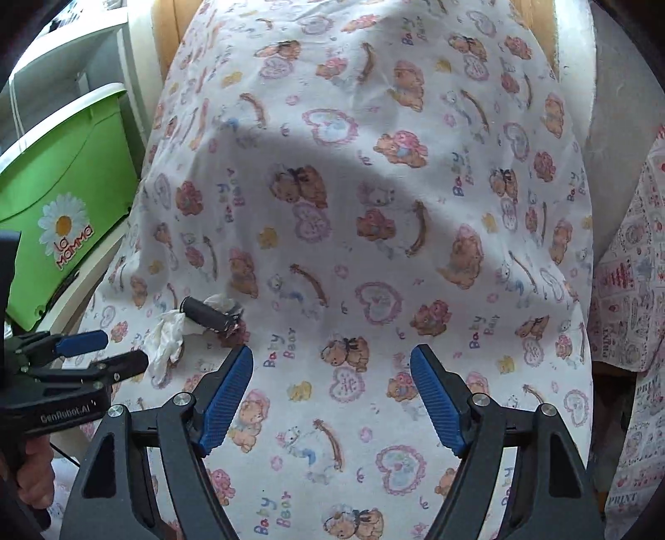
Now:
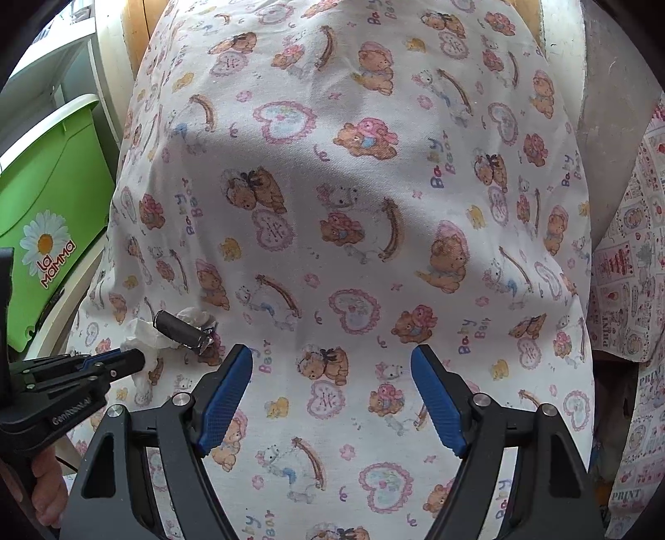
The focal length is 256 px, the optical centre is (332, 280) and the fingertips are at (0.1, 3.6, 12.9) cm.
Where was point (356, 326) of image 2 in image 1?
[378, 317]
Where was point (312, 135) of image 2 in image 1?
[356, 142]
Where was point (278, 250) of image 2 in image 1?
[314, 241]
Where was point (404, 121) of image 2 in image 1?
[432, 135]
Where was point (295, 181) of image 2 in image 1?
[339, 180]
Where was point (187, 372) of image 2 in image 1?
[209, 356]
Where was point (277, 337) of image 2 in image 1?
[303, 324]
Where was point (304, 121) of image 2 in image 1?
[348, 128]
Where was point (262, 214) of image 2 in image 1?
[303, 208]
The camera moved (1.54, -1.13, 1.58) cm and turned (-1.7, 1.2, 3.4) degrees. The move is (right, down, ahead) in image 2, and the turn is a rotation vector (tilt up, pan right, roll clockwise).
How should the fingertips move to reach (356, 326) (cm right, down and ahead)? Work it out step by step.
In image 1: (378, 317)
Lens distortion: small
With the camera's turn undone = (378, 317) rotated by (1.7, -1.2, -3.4) degrees = (374, 307)
Parallax in y = 307 − 326 = -19 px
Pixels from centre = 307 − 280 = 27 px
Depth = (focal length × move down − pixels from centre × move ahead) / parallax = (256 × (-1.13) − 27 × 1.58) / (-19) = (-289.28 − 42.66) / (-19) = -331.94 / (-19) = 17.5 cm
Right of the camera = (x − centre x) × depth / focal length = (356 − 332) × 17.5 / 256 = 1.6 cm
Down from the camera = (y − centre y) × depth / focal length = (326 − 280) × 17.5 / 256 = 3.1 cm
Offset = (right, down, depth) − fingertips = (1.6, 3.1, 17.5) − (0.1, 3.6, 12.9) = (1.5, -0.5, 4.6) cm
If I closed now, would that point be between the fingertips? no
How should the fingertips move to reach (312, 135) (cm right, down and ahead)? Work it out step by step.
In image 1: (356, 142)
Lens distortion: too large to triangulate
Depth by eye ≈ 11.0 cm
Right of the camera ≈ -0.9 cm
Down from the camera ≈ -7.0 cm
Offset = (right, down, depth) − fingertips = (-0.9, -7.0, 11.0) − (0.1, 3.6, 12.9) = (-1.0, -10.6, -1.9) cm
If I closed now, would that point be between the fingertips? no
